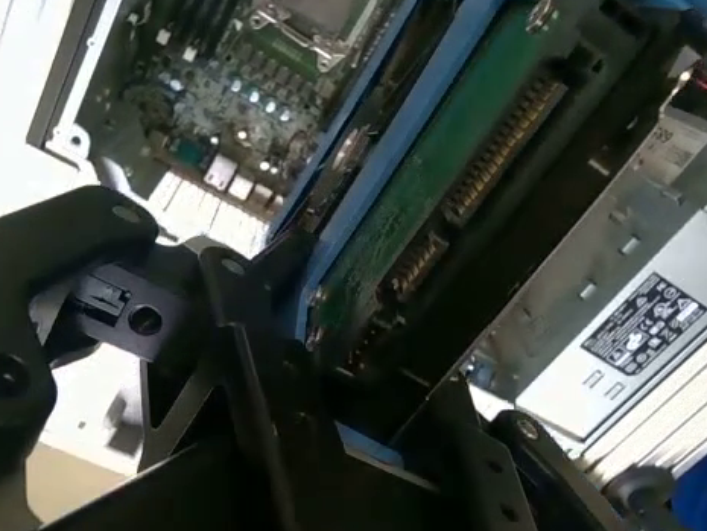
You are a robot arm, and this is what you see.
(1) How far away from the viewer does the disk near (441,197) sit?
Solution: 4.2 inches
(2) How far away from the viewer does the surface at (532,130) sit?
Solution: 4.0 inches
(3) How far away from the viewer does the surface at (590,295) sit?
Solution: 15.9 inches
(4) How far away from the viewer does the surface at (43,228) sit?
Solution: 3.7 inches
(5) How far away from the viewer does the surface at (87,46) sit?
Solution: 11.8 inches
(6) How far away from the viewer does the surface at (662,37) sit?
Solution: 3.8 inches
